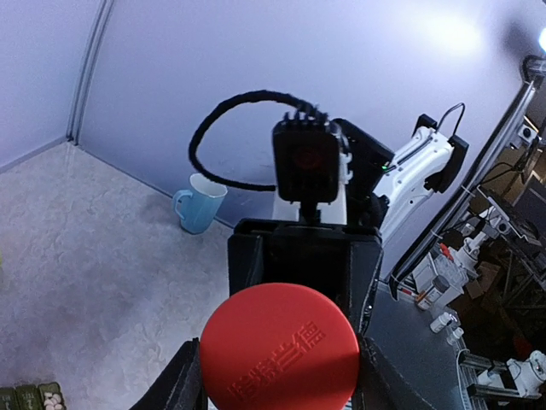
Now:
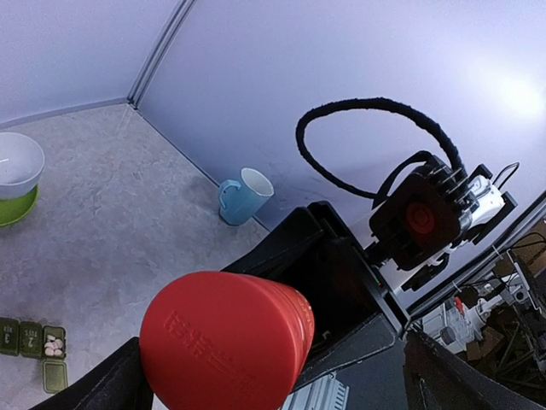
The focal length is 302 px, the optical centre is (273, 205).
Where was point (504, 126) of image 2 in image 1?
[443, 66]
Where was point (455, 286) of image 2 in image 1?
[435, 234]
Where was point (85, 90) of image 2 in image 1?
[22, 140]
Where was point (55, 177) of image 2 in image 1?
[12, 235]
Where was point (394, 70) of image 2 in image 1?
[318, 38]
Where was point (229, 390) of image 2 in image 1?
moved
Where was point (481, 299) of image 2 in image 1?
[467, 238]
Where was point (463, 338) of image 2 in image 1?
[458, 282]
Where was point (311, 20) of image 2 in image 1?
[224, 11]
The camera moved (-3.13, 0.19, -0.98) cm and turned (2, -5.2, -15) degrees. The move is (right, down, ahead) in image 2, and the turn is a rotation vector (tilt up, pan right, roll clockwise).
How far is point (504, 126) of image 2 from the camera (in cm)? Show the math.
In image 1: (443, 66)
Lens distortion: too large to triangulate
Depth ≈ 53.3 cm
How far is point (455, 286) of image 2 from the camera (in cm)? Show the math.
In image 1: (435, 234)
Lens distortion: too large to triangulate
Depth ≈ 69.2 cm
